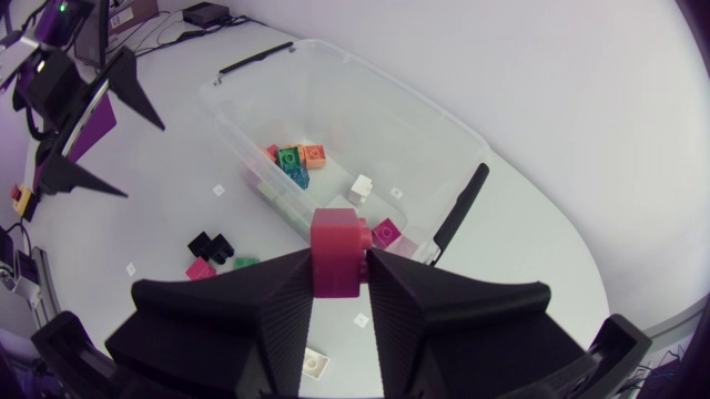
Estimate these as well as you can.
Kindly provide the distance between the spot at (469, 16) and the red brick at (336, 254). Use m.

~0.506 meters

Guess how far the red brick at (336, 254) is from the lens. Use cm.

Somewhere near 9.7 centimeters.

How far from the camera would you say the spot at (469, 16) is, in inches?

14.2 inches or so.

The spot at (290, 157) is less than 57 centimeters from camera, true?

yes

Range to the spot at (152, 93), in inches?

Looks like 18.5 inches.

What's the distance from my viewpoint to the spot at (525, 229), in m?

Estimated at 0.397 meters.

